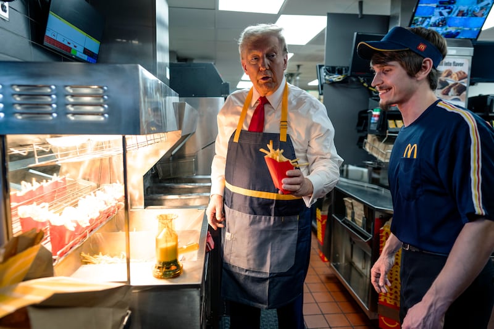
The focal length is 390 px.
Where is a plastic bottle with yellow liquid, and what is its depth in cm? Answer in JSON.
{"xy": [167, 249], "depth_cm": 115.4}
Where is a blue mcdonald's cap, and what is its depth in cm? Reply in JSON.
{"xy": [401, 44], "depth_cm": 120.0}
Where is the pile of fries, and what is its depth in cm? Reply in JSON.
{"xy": [279, 155], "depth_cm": 117.1}
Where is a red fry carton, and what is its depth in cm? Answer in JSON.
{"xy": [278, 171], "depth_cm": 118.9}
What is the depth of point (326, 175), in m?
1.34
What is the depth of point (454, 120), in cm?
108.5
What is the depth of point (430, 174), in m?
1.11
